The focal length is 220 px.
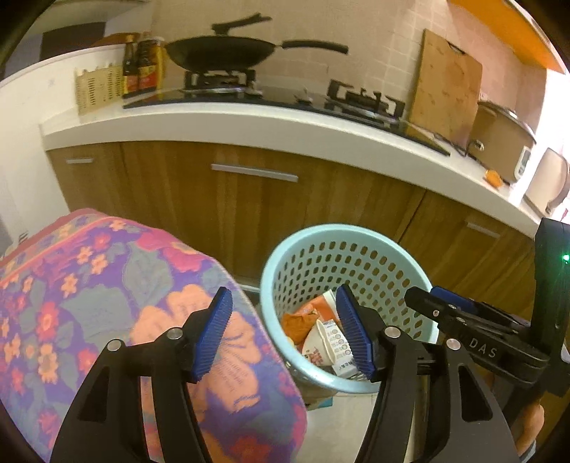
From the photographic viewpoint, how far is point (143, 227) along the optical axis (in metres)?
0.246

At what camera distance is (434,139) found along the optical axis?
1.563 ft

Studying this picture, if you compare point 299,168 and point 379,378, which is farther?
point 299,168

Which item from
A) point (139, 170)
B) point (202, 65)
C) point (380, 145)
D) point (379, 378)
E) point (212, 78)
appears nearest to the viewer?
point (379, 378)

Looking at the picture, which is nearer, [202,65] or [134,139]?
[134,139]

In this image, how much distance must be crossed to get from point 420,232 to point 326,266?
206 mm

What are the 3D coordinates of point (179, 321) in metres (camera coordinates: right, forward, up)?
(-0.088, 0.159, -0.072)

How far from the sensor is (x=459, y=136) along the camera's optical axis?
0.631m

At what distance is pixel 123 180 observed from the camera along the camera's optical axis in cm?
38.6

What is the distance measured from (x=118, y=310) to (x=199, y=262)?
4.00 inches

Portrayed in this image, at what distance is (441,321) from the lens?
4.76 inches

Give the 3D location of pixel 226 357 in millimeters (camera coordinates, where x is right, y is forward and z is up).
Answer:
(-45, 146, -94)

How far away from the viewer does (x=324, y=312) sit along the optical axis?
440mm

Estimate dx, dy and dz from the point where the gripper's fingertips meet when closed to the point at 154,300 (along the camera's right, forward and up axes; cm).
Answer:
(-11.8, 3.6, -2.4)

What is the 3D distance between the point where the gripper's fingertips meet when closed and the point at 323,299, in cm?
33.1

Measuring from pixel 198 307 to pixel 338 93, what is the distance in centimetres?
59.1

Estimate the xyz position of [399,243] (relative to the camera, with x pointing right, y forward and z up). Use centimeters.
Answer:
(23.7, 41.1, -1.7)

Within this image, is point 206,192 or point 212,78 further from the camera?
point 212,78

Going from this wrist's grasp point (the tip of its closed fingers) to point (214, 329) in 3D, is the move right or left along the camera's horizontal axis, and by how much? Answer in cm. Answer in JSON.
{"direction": "left", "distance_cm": 3.2}

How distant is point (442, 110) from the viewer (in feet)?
1.939

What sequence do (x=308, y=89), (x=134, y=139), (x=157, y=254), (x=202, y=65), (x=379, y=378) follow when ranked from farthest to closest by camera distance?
(x=308, y=89), (x=202, y=65), (x=134, y=139), (x=157, y=254), (x=379, y=378)

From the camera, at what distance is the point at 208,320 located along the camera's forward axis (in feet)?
0.285

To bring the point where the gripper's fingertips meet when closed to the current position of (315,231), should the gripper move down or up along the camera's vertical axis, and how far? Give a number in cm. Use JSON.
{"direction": "up", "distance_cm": 4.2}

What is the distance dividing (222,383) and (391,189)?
1.175 ft

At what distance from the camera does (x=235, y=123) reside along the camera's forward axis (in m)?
0.282

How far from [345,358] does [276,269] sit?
0.745 ft

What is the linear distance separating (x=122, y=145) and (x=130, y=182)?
91 mm
